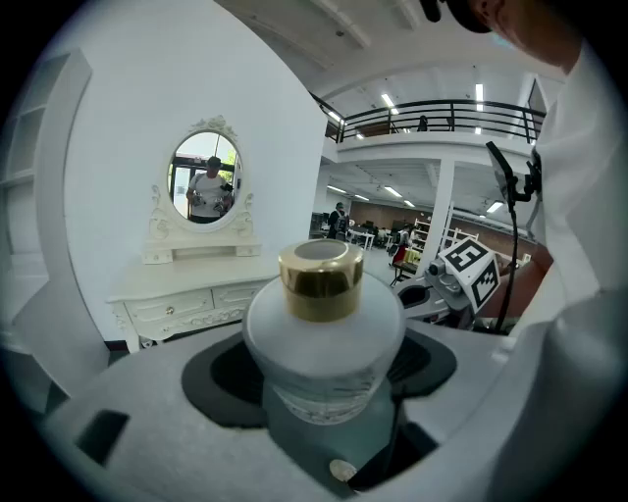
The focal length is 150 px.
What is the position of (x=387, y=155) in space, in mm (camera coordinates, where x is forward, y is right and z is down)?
(2089, 1205, -1610)

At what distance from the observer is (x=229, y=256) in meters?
0.849

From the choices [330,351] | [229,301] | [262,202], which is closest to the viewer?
[330,351]

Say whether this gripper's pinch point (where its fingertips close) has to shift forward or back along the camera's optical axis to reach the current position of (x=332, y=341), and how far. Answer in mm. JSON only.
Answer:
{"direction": "back", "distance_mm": 41}

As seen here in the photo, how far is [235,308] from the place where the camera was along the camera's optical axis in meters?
0.674

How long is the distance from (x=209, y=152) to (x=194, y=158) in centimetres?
9.3

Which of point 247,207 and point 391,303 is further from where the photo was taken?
point 247,207

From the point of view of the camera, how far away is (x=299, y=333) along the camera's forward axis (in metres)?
0.072

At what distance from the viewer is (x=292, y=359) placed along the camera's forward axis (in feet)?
0.211

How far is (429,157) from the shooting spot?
1.622 m

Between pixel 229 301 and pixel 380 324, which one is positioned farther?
pixel 229 301

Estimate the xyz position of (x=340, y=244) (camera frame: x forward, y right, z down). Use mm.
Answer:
(86, 15, -4)

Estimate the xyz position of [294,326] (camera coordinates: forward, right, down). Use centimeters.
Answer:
(7.5, -1.1, 4.2)

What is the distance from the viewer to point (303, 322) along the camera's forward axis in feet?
0.252

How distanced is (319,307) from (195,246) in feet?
2.998

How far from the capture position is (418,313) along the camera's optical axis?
0.175 m

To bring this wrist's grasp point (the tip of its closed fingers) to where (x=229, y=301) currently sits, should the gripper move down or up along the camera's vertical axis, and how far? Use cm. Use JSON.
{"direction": "down", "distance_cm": 19.2}

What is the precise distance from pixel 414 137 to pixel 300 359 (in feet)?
9.142

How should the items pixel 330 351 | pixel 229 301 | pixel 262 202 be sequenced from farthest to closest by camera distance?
pixel 262 202, pixel 229 301, pixel 330 351

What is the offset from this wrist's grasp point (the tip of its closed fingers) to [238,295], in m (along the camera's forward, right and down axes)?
(0.558, -0.384, 0.167)

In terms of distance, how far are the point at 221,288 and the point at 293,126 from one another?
1.114 metres

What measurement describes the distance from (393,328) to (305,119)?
1.315m

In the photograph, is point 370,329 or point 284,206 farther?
point 284,206

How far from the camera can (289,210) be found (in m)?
1.069

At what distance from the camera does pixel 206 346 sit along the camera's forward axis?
0.214 feet

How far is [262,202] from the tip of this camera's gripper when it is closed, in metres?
0.958

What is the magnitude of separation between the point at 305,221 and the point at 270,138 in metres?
0.655
